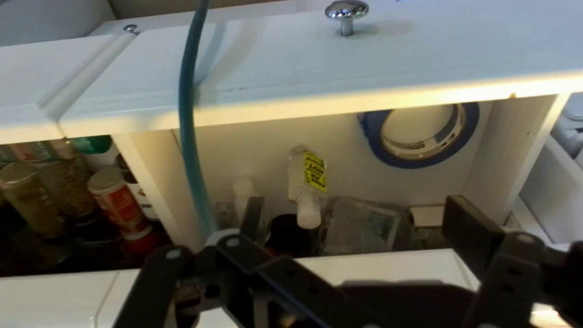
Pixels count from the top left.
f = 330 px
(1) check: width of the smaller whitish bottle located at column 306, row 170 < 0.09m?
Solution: yep
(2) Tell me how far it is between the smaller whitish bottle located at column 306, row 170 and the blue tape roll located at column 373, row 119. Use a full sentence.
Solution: A straight line from the smaller whitish bottle located at column 306, row 170 to the blue tape roll located at column 373, row 119 would be 0.085m long.
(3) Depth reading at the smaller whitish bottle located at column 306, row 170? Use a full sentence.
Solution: The smaller whitish bottle located at column 306, row 170 appears at a camera distance of 0.350m.
